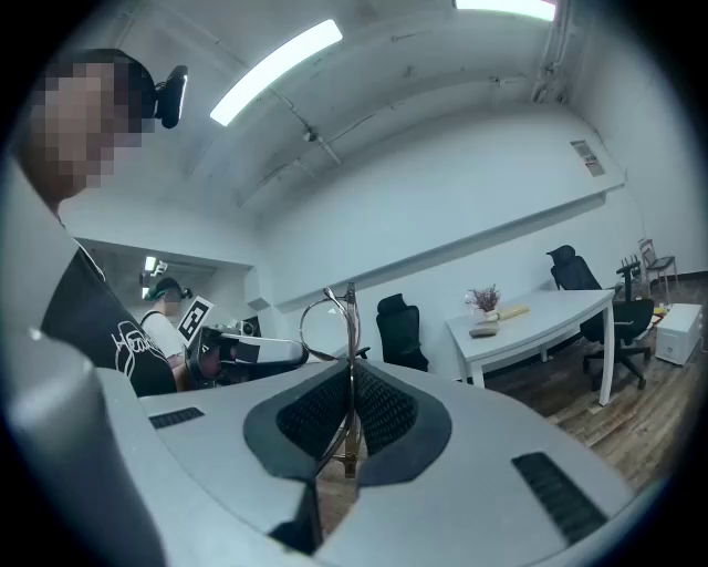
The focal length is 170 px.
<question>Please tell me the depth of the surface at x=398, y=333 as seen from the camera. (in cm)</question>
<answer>About 161.6 cm</answer>
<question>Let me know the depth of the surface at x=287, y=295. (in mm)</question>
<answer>About 2254 mm</answer>
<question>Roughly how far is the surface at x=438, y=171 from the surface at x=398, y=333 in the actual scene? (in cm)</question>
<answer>About 180.7 cm</answer>
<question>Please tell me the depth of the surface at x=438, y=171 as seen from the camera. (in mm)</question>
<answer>About 1526 mm</answer>
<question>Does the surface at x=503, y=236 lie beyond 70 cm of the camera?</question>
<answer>Yes</answer>
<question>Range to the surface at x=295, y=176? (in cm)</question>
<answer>About 214.7 cm</answer>
